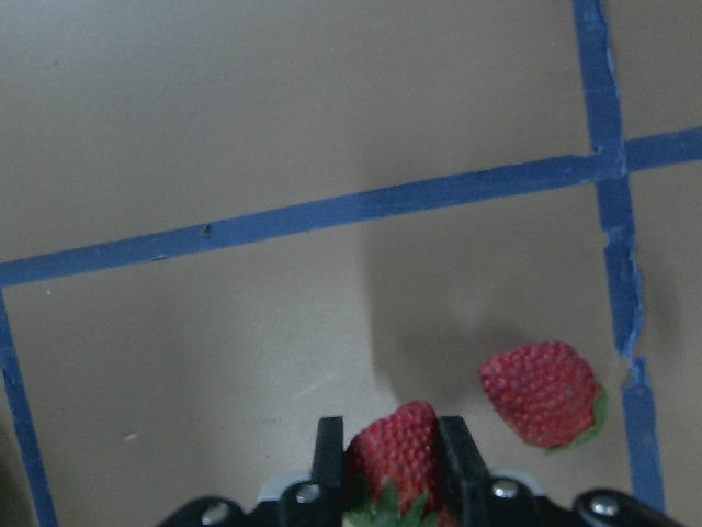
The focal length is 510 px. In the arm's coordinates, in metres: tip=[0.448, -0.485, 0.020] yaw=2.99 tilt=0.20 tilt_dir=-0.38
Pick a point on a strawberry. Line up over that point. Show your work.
Strawberry: pixel (542, 389)
Going straight down, the gripper lands at: (391, 449)
Error right in the image ≈ 0.044 m
Error up in the image ≈ 0.023 m
Image right, in the arm's axes = (cos(yaw), sin(yaw)) = (cos(2.99), sin(2.99)) = (-0.989, 0.151)
Image up, in the arm's axes = (-sin(yaw), cos(yaw)) = (-0.151, -0.989)
Move = error right · image right + error up · image up = 0.044 · (-0.989, 0.151) + 0.023 · (-0.151, -0.989) = (-0.047, -0.016) m
Target = tip + move = (0.448, -0.485) + (-0.047, -0.016) = (0.401, -0.501) m
Distance to move = √((-0.047)² + (-0.016)²) = 0.050 m
Lined up already (within 0.02 m)? 0.050 ≥ 0.02, so no
